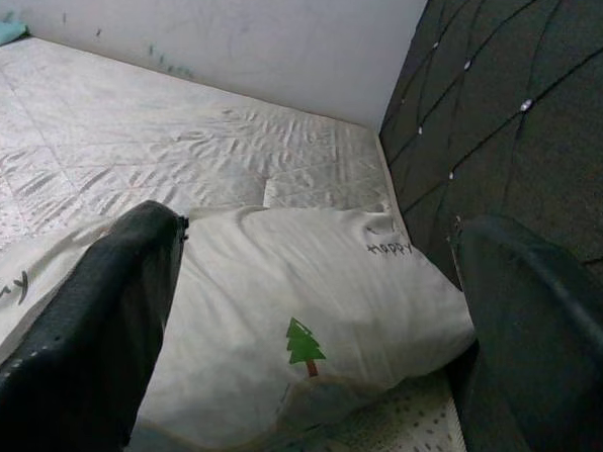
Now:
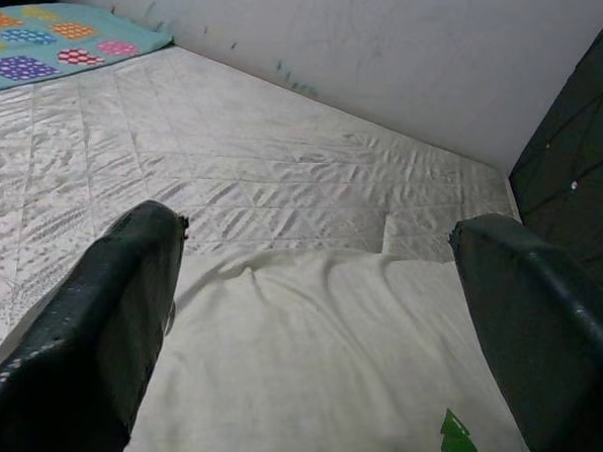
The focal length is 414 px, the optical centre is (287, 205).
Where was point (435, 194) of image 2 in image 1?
[311, 156]
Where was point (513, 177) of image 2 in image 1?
[382, 133]
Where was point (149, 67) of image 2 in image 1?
[2, 61]
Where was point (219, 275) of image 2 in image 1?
[75, 242]
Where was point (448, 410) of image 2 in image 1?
[293, 318]
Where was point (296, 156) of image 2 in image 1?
[174, 136]
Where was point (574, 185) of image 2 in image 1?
[420, 130]
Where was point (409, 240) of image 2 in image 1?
[287, 198]
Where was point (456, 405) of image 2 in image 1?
[299, 313]
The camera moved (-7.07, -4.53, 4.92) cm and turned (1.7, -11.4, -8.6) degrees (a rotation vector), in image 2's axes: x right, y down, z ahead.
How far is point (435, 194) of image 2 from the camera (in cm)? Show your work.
Same point in image 1: (311, 156)
Lens distortion: small
Corrected for the turn = (311, 156) rotated by (-1.7, 11.4, 8.6) degrees = (402, 178)
Parallax in x = 402 - 435 = -33 px
Pixels from centre = 402 - 287 = 115 px
Depth = (focal length * move right - pixels from centre * move ahead) / parallax = (414 * (-7.07) - 115 * 4.92) / (-33) = (-2926.98 - 565.8) / (-33) = -3492.78 / (-33) = 105.8 cm
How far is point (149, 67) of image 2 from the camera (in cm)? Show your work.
Same point in image 1: (2, 61)
Lens distortion: small
Corrected for the turn = (2, 61) rotated by (-1.7, 11.4, 8.6) degrees = (132, 57)
Parallax in x = 132 - 149 = -17 px
Pixels from centre = 132 - 287 = -155 px
Depth = (focal length * move right - pixels from centre * move ahead) / parallax = (414 * (-7.07) - (-155) * 4.92) / (-17) = (-2926.98 - (-762.6)) / (-17) = -2164.38 / (-17) = 127.3 cm
